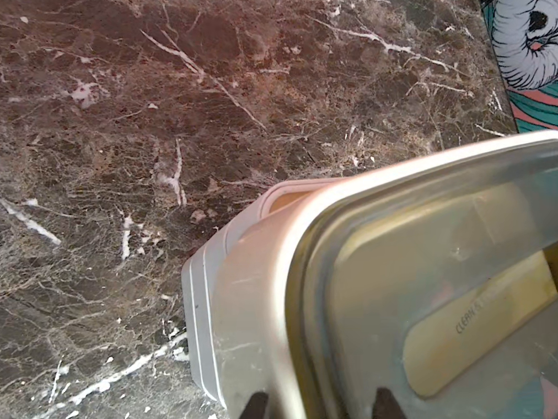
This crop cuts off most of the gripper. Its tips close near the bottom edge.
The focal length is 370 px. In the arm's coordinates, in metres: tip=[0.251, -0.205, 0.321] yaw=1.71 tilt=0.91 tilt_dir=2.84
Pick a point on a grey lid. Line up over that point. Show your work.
Grey lid: pixel (513, 370)
Where the gripper would land: (318, 409)
Gap right in the picture: about 0.084 m
Gap up in the picture: about 0.004 m
Picture right, in the arm's axes = (cos(yaw), sin(yaw)) = (cos(1.71), sin(1.71)) = (-0.139, 0.990)
Picture up, in the arm's axes = (-sin(yaw), cos(yaw)) = (-0.990, -0.139)
Move = gap right * picture right + gap up * picture up = 0.084 * (-0.139, 0.990) + 0.004 * (-0.990, -0.139) = (-0.016, 0.083) m
Goal = tip + move = (0.251, -0.205) + (-0.016, 0.083) = (0.235, -0.122) m
Distance to move = sqrt((-0.016)^2 + 0.083^2) = 0.085 m
Lined up before the move (within 0.02 m)? 0.085 >= 0.02, so no
